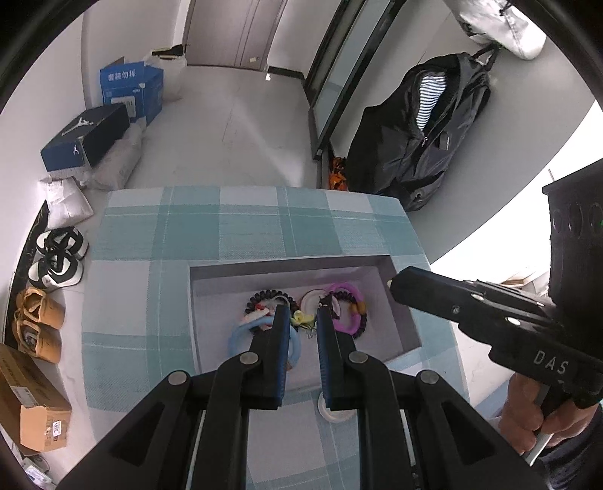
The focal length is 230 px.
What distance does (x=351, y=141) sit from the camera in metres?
0.838

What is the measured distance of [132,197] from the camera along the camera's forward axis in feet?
0.719

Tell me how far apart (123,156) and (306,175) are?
79.9cm

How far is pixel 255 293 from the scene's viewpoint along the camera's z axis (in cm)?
21.6

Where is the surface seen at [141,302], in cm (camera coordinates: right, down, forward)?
(-14.9, 4.2, 17.6)

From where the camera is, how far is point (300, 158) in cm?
107.4

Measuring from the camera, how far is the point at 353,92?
0.749m

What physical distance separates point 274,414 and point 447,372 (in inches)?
9.10

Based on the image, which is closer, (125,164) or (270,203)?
(270,203)

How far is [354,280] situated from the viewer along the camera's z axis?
0.828 ft

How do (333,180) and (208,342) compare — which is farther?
(333,180)

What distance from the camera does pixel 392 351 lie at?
208 millimetres

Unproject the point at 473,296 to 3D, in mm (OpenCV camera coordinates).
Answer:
(83, 19, 89)

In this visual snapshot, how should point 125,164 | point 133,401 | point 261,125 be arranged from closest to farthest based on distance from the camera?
point 133,401 → point 125,164 → point 261,125

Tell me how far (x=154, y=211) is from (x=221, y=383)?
0.760 feet

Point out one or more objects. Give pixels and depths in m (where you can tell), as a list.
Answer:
- small yellow-green trinket [301, 320]: 0.207 m
- black backpack [418, 147]: 0.395 m
- light blue ring [237, 335]
- white disc [309, 299]: 0.223 m
- black bead bracelet [263, 294]
- grey open box [290, 268]: 0.193 m

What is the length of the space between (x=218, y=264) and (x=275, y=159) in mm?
977

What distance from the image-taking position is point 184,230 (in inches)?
8.88
